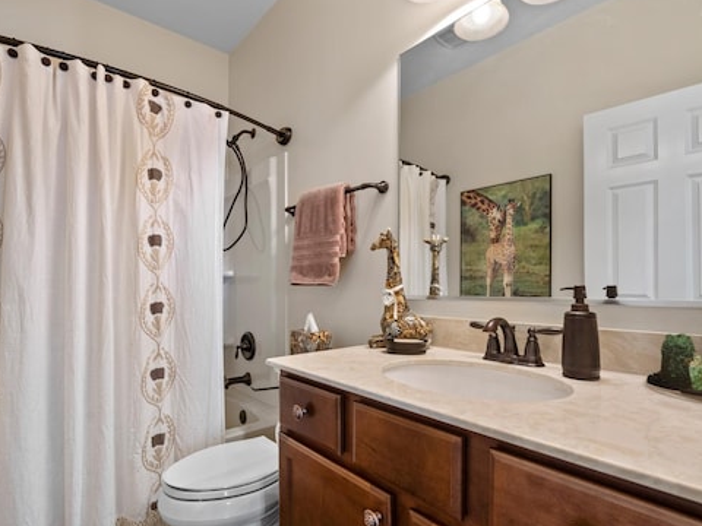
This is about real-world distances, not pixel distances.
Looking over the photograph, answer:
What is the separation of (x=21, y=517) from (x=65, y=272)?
2.79 ft

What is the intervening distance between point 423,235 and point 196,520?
47.1 inches

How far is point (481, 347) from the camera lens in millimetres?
1121

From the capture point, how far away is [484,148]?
3.92ft

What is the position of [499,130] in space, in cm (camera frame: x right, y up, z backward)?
(45, 41, -117)

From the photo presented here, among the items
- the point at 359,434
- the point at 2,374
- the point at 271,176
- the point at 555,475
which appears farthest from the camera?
the point at 271,176

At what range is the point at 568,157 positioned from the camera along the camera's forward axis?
1.03m

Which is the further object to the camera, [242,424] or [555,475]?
[242,424]

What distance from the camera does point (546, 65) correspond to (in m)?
1.09

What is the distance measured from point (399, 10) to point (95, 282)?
1.57m

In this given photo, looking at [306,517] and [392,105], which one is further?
[392,105]

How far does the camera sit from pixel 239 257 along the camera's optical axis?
7.23 ft

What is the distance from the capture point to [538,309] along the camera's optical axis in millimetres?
1046

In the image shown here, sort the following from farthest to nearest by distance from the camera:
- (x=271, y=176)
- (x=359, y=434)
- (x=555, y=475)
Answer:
(x=271, y=176) > (x=359, y=434) > (x=555, y=475)

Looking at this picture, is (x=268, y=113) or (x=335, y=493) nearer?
(x=335, y=493)

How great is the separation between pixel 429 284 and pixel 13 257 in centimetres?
146

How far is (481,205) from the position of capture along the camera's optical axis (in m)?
1.18

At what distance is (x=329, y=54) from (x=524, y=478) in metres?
1.75

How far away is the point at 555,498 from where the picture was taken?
0.49 metres

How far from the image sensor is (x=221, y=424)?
1542 mm

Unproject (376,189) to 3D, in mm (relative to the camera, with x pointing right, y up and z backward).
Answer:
(92, 290, -1426)

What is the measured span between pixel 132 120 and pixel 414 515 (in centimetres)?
168

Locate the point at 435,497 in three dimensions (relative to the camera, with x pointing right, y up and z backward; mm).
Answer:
(146, -418, -617)
